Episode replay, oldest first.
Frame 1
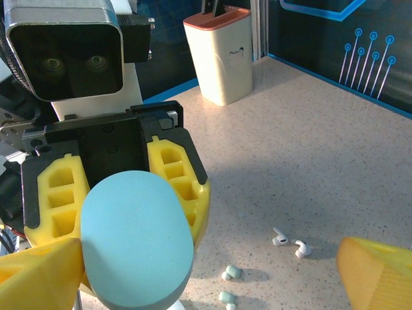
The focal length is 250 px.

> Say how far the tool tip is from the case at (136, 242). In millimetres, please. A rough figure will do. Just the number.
27
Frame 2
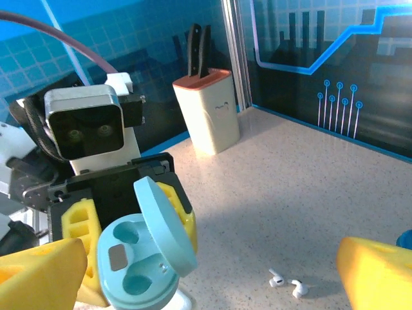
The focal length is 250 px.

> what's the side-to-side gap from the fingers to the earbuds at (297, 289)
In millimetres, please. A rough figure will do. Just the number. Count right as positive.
+132
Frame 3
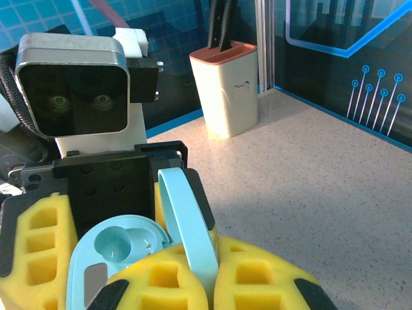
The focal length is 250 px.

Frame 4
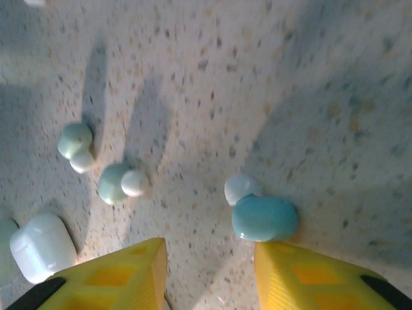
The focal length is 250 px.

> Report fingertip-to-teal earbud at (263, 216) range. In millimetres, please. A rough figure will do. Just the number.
24
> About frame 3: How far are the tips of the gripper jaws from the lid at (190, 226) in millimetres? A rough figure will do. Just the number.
24
